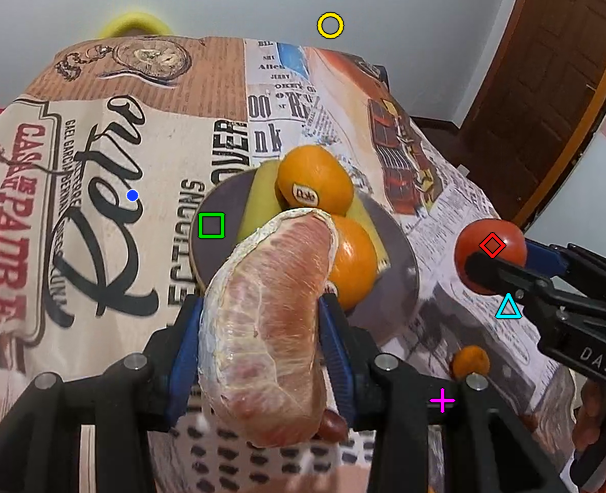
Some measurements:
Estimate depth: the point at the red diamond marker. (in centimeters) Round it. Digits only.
16
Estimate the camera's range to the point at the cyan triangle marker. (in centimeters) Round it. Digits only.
30
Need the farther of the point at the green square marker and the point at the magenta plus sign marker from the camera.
point at the green square marker
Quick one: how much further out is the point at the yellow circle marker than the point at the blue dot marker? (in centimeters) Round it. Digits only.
92
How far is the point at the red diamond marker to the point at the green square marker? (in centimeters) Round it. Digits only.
20
